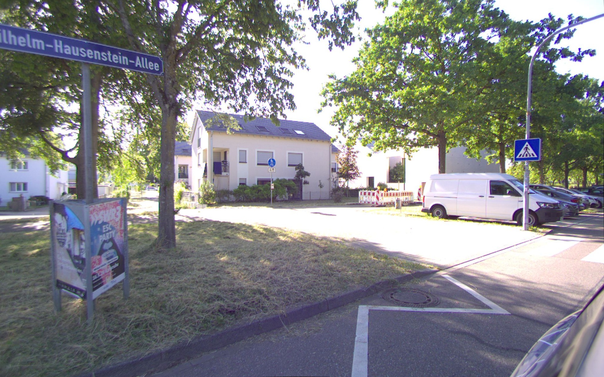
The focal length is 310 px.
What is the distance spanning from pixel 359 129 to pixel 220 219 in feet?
43.3

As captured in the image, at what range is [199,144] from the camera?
3505 cm

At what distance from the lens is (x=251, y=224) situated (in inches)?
414

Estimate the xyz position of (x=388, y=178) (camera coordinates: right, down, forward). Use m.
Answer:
(15.65, -1.11, 53.80)

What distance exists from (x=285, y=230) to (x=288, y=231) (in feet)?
0.84

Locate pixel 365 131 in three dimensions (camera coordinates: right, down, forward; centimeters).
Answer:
(555, -418, 2553)

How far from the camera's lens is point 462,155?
151 ft

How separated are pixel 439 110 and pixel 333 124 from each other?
25.5 feet

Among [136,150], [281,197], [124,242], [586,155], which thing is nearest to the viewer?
[124,242]

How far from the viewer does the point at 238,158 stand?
106 feet

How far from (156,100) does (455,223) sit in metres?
11.1

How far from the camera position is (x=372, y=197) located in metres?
25.8

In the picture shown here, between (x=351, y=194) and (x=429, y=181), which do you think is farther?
(x=351, y=194)

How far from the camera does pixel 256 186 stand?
30501 millimetres

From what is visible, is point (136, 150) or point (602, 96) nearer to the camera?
point (602, 96)

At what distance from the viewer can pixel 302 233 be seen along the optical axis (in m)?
8.82

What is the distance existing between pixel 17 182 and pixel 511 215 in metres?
51.5

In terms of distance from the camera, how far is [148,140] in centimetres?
1912

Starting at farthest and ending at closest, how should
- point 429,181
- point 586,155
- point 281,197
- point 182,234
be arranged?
point 586,155 > point 281,197 > point 429,181 > point 182,234

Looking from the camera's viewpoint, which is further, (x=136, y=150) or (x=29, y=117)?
(x=136, y=150)

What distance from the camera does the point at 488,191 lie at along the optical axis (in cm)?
1288

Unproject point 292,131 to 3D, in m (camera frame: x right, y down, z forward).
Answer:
(-0.63, -5.95, 36.04)

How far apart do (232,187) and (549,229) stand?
26290mm
